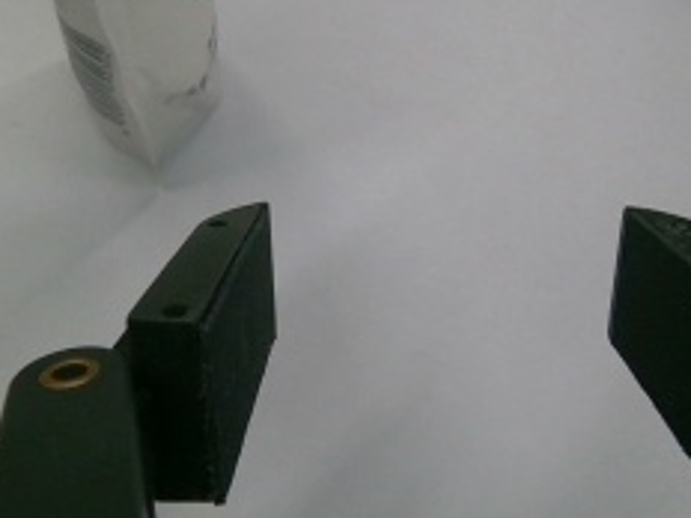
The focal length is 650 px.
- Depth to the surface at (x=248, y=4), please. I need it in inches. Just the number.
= 10.0
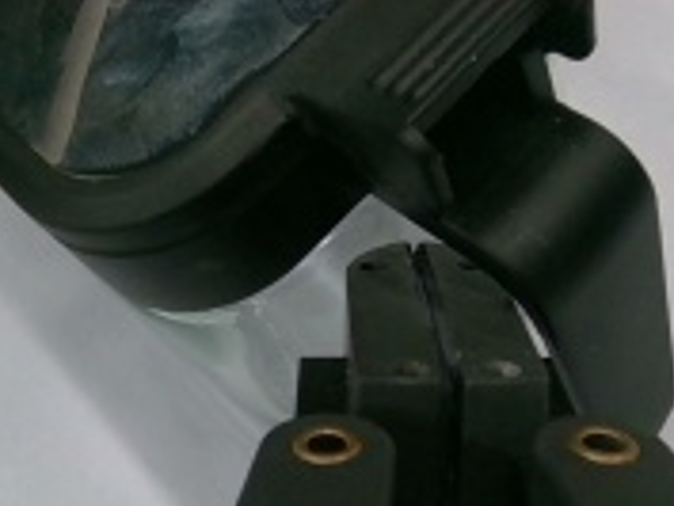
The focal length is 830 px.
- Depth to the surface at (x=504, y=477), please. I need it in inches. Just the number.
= 3.0
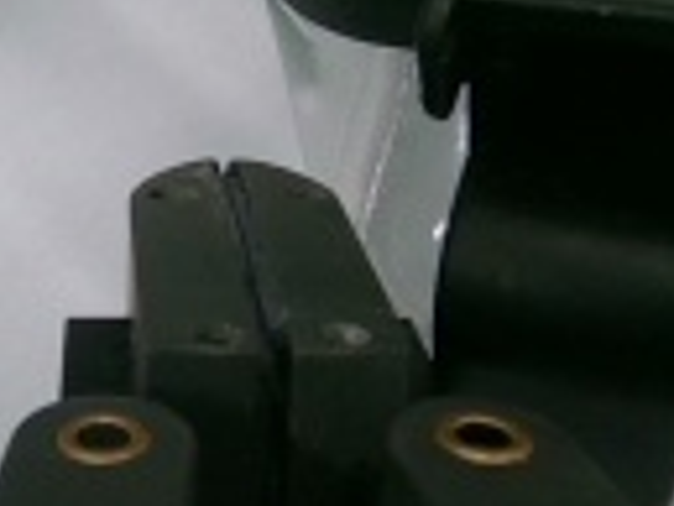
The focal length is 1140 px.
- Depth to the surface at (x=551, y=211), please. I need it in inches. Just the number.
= 2.8
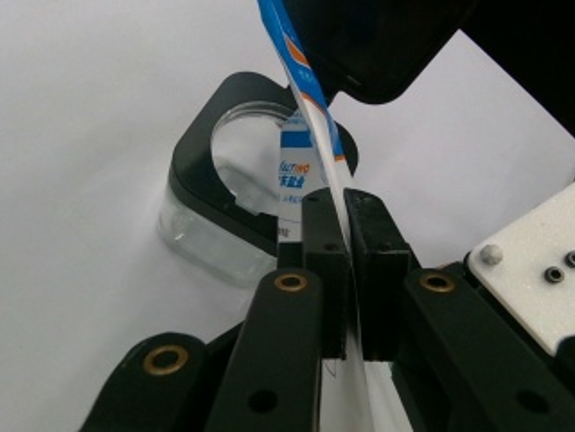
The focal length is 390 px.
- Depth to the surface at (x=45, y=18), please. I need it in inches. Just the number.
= 9.7
